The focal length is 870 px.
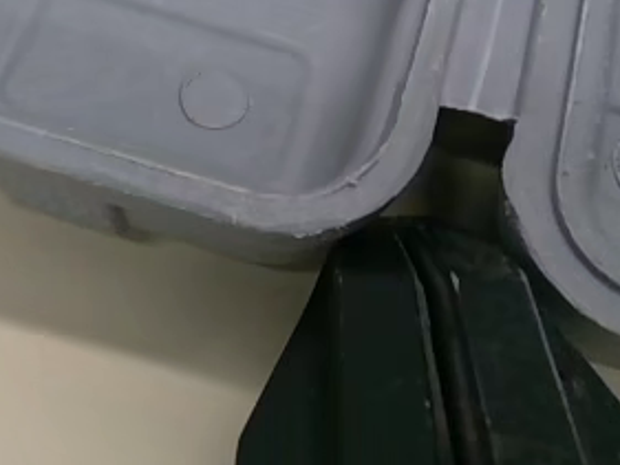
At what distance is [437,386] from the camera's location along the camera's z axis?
68 millimetres

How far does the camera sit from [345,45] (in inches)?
4.09

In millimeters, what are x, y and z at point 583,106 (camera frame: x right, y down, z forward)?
(27, -12, 85)

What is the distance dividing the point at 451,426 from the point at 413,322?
0.42 inches

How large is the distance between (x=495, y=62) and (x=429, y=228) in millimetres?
18

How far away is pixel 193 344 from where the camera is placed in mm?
98

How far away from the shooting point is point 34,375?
9.7 cm

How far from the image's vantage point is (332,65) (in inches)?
4.05

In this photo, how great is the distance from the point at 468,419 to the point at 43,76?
0.196 ft

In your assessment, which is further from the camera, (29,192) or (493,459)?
(29,192)

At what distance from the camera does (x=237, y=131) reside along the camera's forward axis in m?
0.098

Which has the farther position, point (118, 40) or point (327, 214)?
point (118, 40)

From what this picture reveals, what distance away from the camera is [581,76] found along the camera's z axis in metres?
0.087

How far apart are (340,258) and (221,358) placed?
0.97 inches

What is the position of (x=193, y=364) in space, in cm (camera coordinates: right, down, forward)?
(-1.3, 1.4, 9.8)

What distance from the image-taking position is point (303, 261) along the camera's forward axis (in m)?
0.088

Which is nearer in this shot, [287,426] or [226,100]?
[287,426]

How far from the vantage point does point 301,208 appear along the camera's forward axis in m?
0.077

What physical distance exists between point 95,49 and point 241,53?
0.017m

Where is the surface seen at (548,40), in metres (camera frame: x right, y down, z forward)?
(0.025, -0.020, 0.088)
